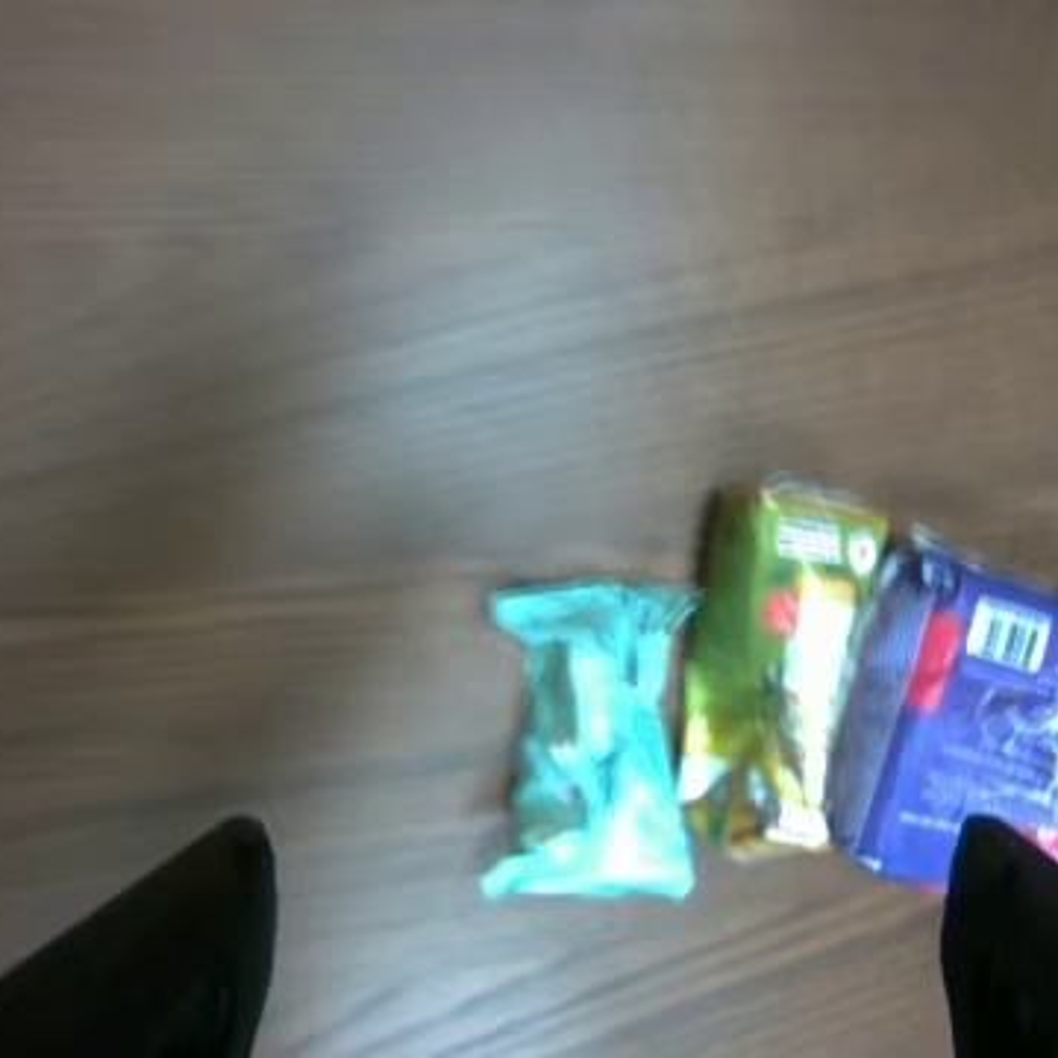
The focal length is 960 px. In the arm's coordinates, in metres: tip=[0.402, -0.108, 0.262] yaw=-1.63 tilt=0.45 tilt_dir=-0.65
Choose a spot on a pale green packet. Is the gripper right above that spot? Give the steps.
Pale green packet: at (595, 627)
Where the gripper would land: (404, 561)
Gap right in the picture ≈ 0.065 m
Gap up in the picture ≈ -0.023 m
Picture right, in the arm's axes = (cos(yaw), sin(yaw)) = (cos(-1.63), sin(-1.63)) = (-0.059, -0.998)
Picture up, in the arm's axes = (-sin(yaw), cos(yaw)) = (0.998, -0.059)
Move = gap right × picture right + gap up × picture up = 0.065 × (-0.059, -0.998) + (-0.023) × (0.998, -0.059) = (-0.027, -0.064) m
New position = tip + move = (0.402, -0.108) + (-0.027, -0.064) = (0.375, -0.172) m
Distance to move = √((-0.027)² + (-0.064)²) = 0.069 m
Lined up (within 0.02 m)? 0.069 ≥ 0.02, so no
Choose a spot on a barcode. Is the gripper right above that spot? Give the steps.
Barcode: at (1006, 627)
Where the gripper would land: (404, 561)
Gap right in the picture ≈ 0.216 m
Gap up in the picture ≈ -0.023 m
Picture right, in the arm's axes = (cos(yaw), sin(yaw)) = (cos(-1.63), sin(-1.63)) = (-0.059, -0.998)
Picture up, in the arm's axes = (-sin(yaw), cos(yaw)) = (0.998, -0.059)
Move = gap right × picture right + gap up × picture up = 0.216 × (-0.059, -0.998) + (-0.023) × (0.998, -0.059) = (-0.036, -0.214) m
New position = tip + move = (0.402, -0.108) + (-0.036, -0.214) = (0.366, -0.322) m
Distance to move = √((-0.036)² + (-0.214)²) = 0.217 m
Lined up (within 0.02 m)? 0.217 ≥ 0.02, so no
